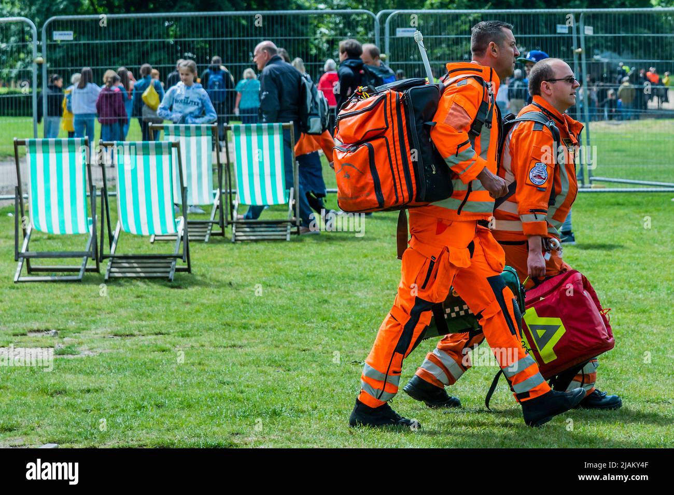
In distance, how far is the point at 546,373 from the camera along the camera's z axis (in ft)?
17.1

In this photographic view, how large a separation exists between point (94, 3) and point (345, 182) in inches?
1443

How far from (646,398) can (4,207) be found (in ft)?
36.3

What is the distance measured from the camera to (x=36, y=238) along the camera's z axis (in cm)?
1105

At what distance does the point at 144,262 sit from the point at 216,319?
2.17 meters

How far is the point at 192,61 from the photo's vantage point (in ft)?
40.1

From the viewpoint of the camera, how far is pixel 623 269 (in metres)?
9.07

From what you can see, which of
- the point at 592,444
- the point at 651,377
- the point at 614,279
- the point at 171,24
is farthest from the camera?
the point at 171,24

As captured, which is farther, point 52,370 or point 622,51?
point 622,51

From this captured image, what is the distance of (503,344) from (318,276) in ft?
14.0

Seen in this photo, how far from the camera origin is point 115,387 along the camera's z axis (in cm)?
561

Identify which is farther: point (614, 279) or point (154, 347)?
point (614, 279)

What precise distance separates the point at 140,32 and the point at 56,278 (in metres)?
5.87

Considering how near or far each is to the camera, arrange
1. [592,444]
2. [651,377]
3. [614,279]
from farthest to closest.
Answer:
[614,279] > [651,377] > [592,444]

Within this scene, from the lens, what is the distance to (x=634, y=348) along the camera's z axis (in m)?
6.39

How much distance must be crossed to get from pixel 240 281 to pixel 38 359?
109 inches

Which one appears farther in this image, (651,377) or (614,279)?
(614,279)

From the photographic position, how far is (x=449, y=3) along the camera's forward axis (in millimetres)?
48125

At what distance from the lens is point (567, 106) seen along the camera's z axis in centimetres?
542

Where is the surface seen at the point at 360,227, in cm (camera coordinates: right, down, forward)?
(29, -26, 1186)

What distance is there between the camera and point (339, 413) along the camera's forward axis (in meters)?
5.14

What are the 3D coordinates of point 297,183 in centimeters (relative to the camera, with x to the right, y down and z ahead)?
(-47, -76, 1114)

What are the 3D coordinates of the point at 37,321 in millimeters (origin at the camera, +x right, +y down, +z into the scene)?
(-2350, 582, 7312)
